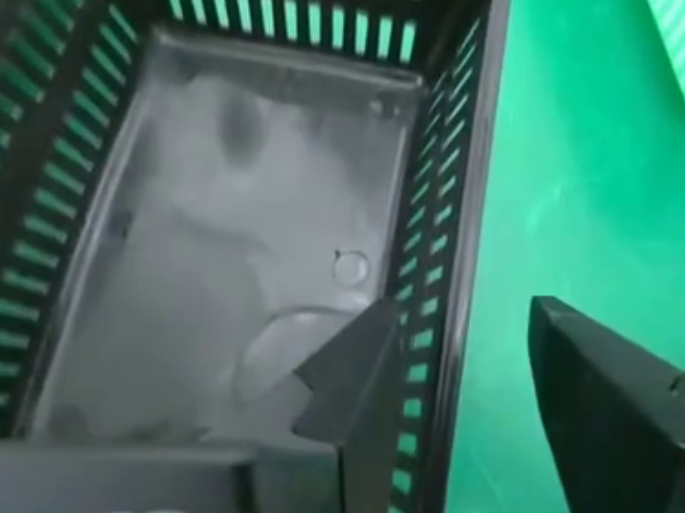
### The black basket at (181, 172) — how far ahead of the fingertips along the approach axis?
6.2 centimetres

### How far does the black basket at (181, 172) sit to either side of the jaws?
left by 7.3 centimetres

